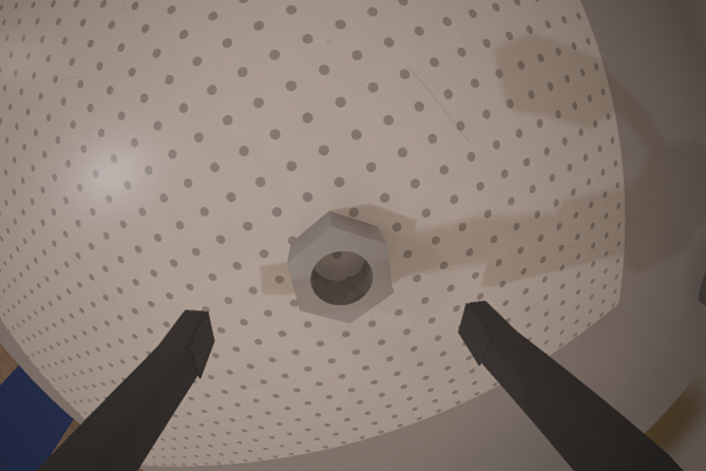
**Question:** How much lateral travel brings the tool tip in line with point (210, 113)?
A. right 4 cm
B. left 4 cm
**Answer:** B

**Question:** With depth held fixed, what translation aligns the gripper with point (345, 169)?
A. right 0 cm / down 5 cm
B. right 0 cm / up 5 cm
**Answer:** B

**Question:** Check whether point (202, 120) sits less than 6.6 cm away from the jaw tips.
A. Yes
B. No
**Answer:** B

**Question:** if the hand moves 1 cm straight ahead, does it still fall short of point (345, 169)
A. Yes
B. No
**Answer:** A

